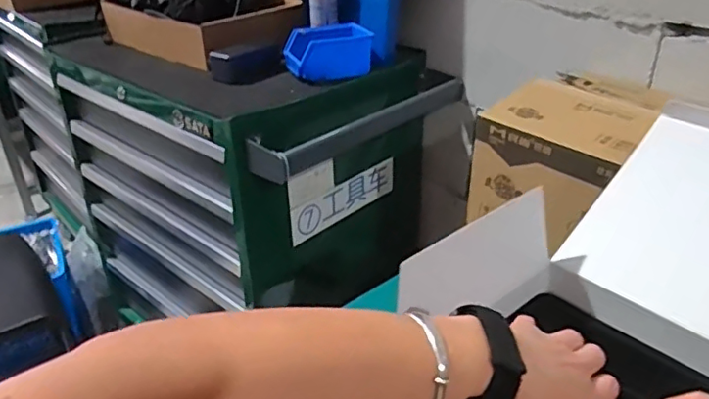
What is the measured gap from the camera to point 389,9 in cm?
101.6

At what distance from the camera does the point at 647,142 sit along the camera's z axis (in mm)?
578

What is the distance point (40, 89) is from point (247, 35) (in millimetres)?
1196

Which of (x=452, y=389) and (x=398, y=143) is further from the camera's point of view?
(x=398, y=143)

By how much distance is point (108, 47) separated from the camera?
1.201 metres

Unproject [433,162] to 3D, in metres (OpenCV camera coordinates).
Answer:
(0.164, -0.077, 1.213)

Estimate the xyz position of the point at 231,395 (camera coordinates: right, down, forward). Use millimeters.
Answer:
(-55, 88, 262)

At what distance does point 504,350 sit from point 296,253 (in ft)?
2.295

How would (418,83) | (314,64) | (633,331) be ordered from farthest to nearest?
1. (418,83)
2. (314,64)
3. (633,331)

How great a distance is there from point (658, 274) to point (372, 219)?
667mm

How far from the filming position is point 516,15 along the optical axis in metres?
0.988

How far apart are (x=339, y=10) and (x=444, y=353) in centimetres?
89.5

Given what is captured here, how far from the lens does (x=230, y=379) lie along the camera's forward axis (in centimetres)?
26.4

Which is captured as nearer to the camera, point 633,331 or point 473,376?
point 473,376

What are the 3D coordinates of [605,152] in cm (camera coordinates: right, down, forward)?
(28.1, -5.3, 65.2)

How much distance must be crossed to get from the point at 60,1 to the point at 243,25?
28.81 inches

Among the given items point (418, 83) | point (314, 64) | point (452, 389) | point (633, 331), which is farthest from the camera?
point (418, 83)

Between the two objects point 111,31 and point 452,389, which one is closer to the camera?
point 452,389

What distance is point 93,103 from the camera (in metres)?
1.239

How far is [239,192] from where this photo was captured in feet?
2.953

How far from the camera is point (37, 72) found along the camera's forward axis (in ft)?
6.037

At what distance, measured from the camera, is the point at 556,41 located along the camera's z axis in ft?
3.231

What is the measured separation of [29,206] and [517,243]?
7.193 feet
